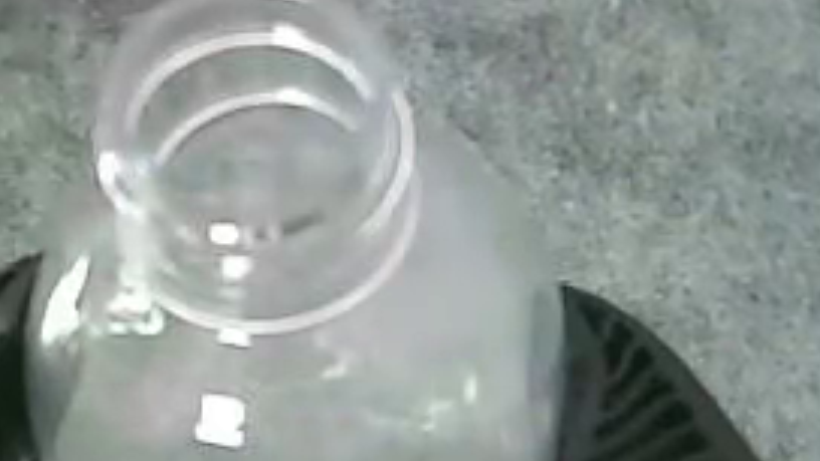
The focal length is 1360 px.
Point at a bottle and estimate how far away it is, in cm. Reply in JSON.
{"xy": [293, 326], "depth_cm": 10.3}
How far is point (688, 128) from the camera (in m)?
0.228
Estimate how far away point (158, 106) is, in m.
0.099
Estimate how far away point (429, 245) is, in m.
0.109
